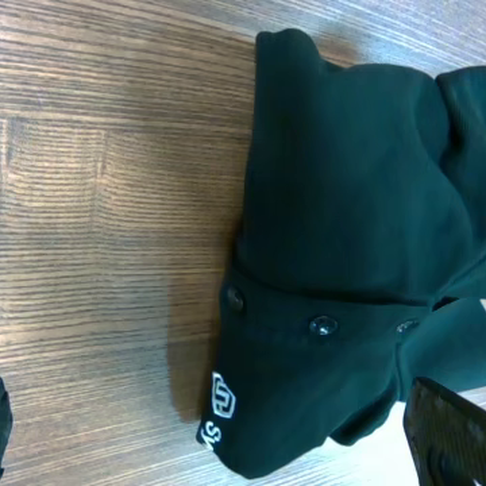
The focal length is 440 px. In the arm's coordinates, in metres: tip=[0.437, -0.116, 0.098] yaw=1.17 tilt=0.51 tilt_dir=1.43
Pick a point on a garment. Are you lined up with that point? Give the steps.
Garment: at (397, 228)
Spot straight below the gripper: (86, 247)
Error right in the picture ≈ 0.101 m
Error up in the picture ≈ 0.015 m
Picture right, in the arm's axes = (cos(yaw), sin(yaw)) = (cos(1.17), sin(1.17)) = (0.390, 0.921)
Picture up, in the arm's axes = (-sin(yaw), cos(yaw)) = (-0.921, 0.390)
Move = error right * picture right + error up * picture up = 0.101 * (0.390, 0.921) + 0.015 * (-0.921, 0.390) = (0.026, 0.099) m
Goal = tip + move = (0.437, -0.116) + (0.026, 0.099) = (0.463, -0.017) m
Length of the move = sqrt(0.026^2 + 0.099^2) = 0.102 m
Lined up (within 0.02 m)? 0.102 >= 0.02, so no
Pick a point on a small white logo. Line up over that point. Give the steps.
Small white logo: at (224, 397)
Spot straight below the gripper: (86, 247)
Error right in the picture ≈ 0.057 m
Error up in the picture ≈ -0.082 m
Picture right, in the arm's axes = (cos(yaw), sin(yaw)) = (cos(1.17), sin(1.17)) = (0.390, 0.921)
Picture up, in the arm's axes = (-sin(yaw), cos(yaw)) = (-0.921, 0.390)
Move = error right * picture right + error up * picture up = 0.057 * (0.390, 0.921) + (-0.082) * (-0.921, 0.390) = (0.098, 0.021) m
Goal = tip + move = (0.437, -0.116) + (0.098, 0.021) = (0.535, -0.095) m
Length of the move = sqrt(0.098^2 + 0.021^2) = 0.100 m
Lined up already (within 0.02 m)? 0.100 >= 0.02, so no
